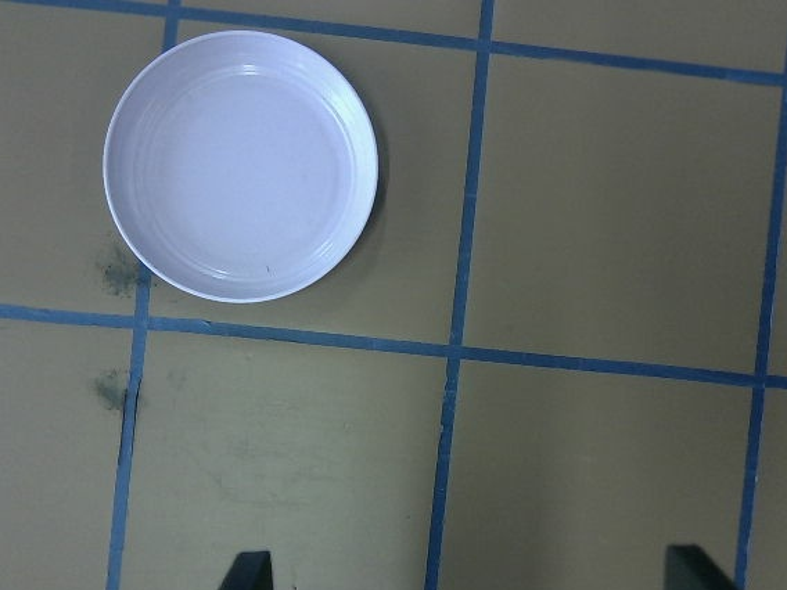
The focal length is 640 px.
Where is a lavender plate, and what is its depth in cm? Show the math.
Position in the image: (241, 164)
Opposite edges: (103, 166), (378, 166)
Size in the image = 378 − 103 = 275 px
True size ≈ 19.9 cm
Depth = focal length × true size / size in the image = 640 × 19.9 / 275 = 46.3 cm
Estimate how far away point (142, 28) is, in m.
0.486
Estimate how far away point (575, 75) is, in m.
0.495
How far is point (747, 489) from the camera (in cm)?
49.5
